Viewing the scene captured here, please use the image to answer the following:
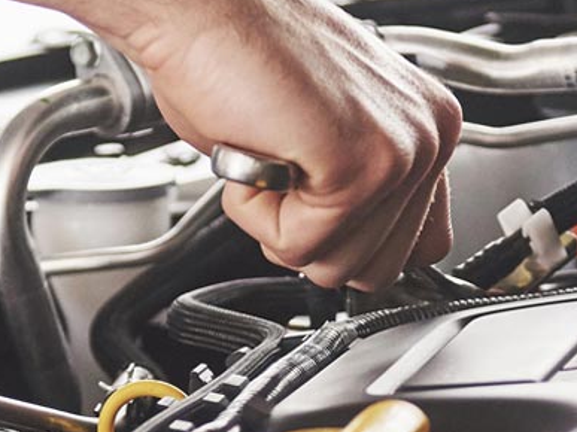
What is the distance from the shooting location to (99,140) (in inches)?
46.8

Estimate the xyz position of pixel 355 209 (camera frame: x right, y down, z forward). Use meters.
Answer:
(0.03, 0.00, 0.76)

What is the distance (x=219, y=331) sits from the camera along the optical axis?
2.78 ft

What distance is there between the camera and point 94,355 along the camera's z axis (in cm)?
91

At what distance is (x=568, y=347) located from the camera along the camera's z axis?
25.0 inches

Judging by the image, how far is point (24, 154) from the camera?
834 mm

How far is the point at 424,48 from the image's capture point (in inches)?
36.5

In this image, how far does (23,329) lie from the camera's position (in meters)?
0.84

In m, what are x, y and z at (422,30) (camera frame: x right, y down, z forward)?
(0.07, -0.10, 0.93)

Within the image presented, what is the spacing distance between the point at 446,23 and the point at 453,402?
84 centimetres

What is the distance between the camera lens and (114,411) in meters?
0.74

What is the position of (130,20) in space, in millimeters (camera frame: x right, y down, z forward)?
(-65, -81, 741)

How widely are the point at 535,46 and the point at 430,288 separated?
0.16m

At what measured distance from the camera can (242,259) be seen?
1.00 meters
